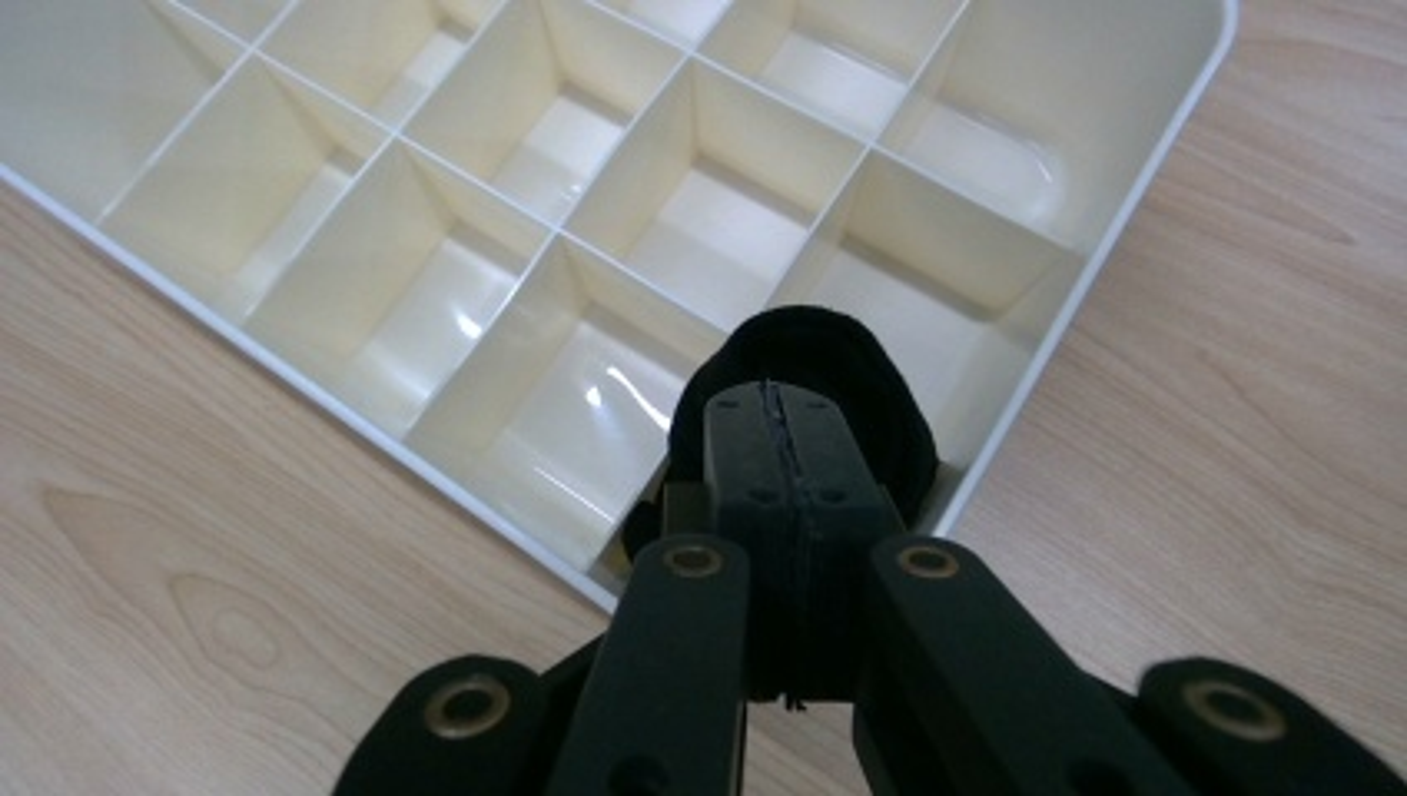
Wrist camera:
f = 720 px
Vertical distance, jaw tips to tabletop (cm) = 11
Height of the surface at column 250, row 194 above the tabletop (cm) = 2
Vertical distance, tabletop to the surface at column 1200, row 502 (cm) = 0
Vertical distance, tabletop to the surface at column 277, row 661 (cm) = 0
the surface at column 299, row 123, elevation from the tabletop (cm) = 2
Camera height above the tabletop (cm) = 22
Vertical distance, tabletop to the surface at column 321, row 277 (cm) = 4
